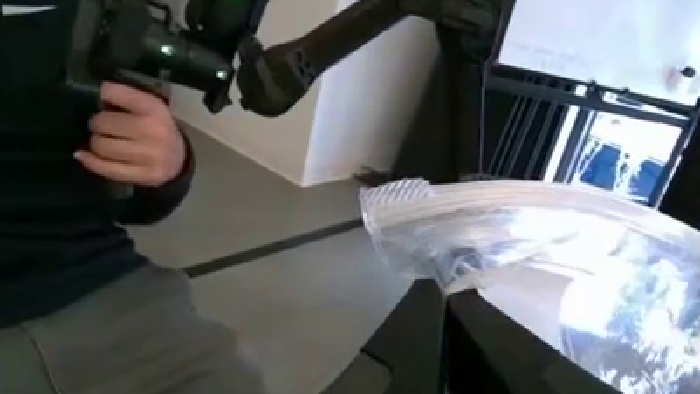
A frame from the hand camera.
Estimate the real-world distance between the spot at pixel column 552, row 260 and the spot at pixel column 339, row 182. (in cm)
307
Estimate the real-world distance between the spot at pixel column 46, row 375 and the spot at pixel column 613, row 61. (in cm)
282
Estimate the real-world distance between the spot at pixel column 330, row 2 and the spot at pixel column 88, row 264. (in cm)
231
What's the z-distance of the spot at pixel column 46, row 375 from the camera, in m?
0.54
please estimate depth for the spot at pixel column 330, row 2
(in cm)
270
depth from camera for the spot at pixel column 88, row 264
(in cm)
62
